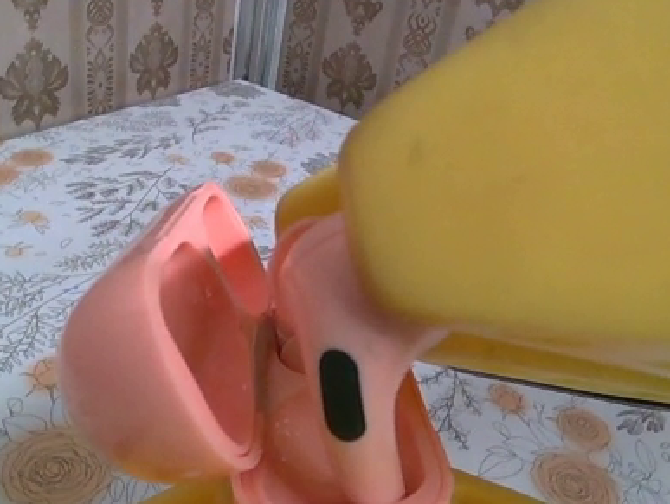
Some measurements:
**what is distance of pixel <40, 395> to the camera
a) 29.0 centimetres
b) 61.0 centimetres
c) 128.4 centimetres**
a

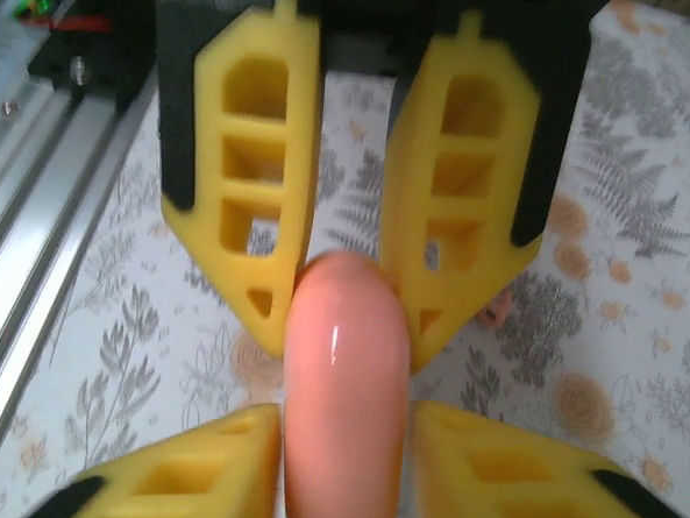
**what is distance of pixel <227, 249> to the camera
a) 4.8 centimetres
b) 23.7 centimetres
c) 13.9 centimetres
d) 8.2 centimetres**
d

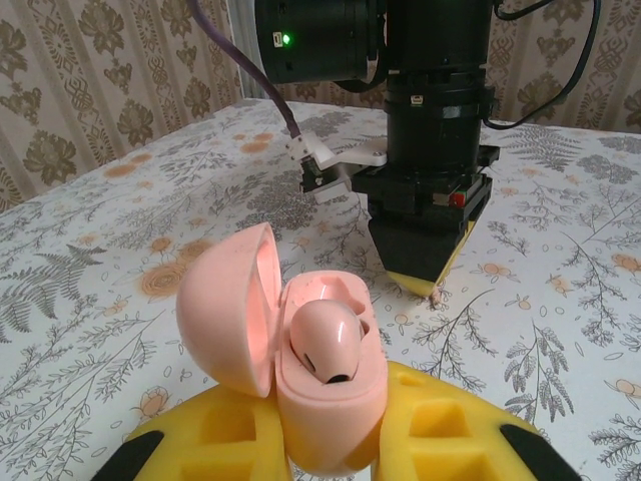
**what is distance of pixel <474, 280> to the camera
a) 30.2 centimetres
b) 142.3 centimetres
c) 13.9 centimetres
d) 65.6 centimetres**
a

